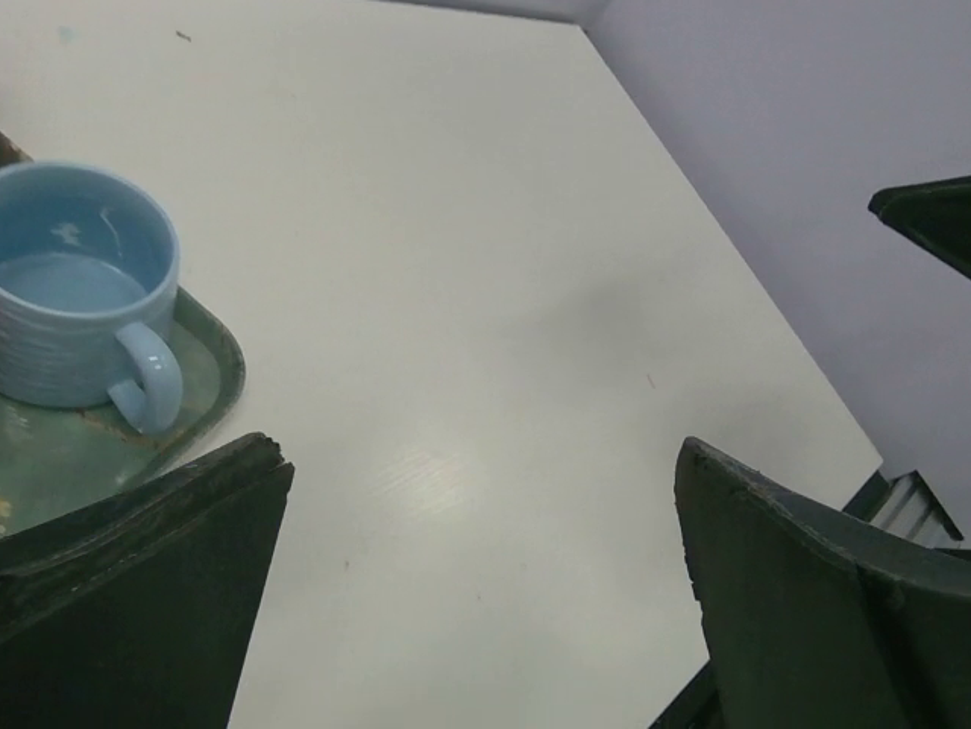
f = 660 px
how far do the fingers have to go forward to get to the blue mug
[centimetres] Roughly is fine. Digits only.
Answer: 19
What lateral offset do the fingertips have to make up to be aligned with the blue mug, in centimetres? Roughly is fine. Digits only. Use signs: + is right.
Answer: -23
